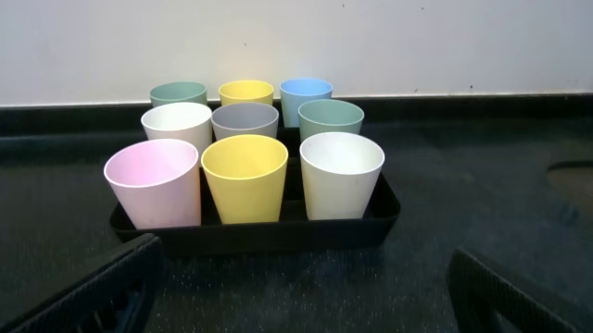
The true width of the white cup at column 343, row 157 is 6.3 centimetres.
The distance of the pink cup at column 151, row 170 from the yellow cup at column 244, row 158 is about 8.7 centimetres.
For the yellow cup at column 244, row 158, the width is 6.3 centimetres.
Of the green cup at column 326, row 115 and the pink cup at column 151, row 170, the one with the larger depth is the green cup.
